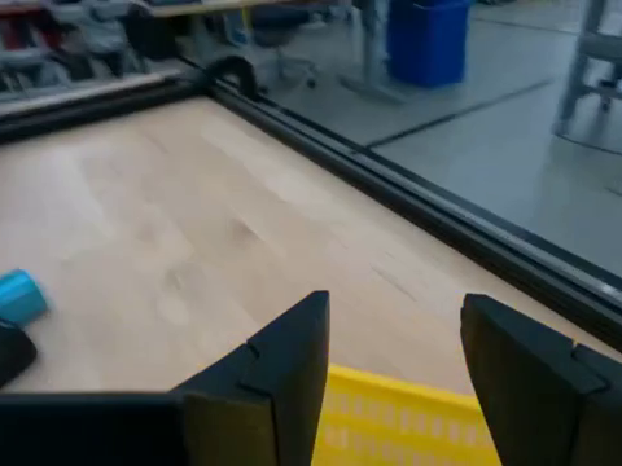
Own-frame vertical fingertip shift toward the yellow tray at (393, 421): Down
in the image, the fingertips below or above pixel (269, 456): Above
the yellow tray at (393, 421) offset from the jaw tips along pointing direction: 5 cm
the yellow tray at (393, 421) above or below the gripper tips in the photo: Below
